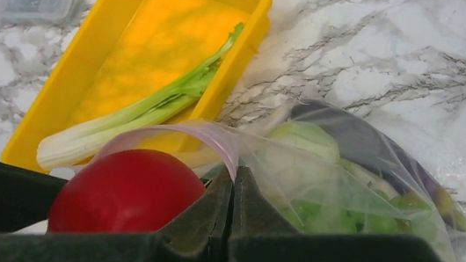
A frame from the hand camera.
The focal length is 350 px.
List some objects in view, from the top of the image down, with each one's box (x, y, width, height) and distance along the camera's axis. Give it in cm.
- green vegetable: [37, 24, 206, 146]; 46.6 cm
- green vegetable: [267, 121, 72, 43]; 31.3 cm

